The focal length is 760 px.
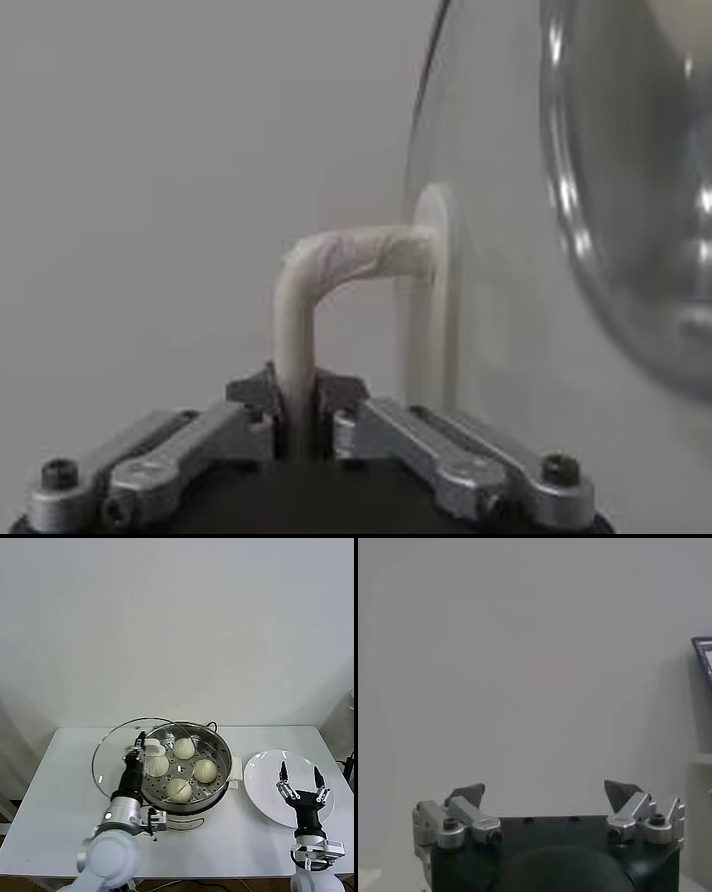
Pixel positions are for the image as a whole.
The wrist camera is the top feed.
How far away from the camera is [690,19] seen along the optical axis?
0.31 meters

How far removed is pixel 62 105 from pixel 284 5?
0.18 m

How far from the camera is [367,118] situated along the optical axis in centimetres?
56.0

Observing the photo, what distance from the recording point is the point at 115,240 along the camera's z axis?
535 mm

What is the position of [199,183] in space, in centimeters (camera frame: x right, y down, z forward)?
(-11.5, -6.2, 54.2)

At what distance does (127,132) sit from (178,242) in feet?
0.29

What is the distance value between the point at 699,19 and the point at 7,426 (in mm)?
495

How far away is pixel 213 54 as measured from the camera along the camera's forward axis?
0.54m

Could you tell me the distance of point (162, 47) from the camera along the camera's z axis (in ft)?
1.73

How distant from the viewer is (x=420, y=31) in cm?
56.1

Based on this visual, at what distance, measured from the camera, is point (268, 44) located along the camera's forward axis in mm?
542

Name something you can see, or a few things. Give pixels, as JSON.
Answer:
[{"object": "cover", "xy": [522, 84]}, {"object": "handle", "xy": [340, 270]}]

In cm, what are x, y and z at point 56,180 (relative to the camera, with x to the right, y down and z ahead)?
(-21.7, -6.2, 52.3)

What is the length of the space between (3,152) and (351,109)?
25.6cm

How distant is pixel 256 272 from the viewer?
555mm
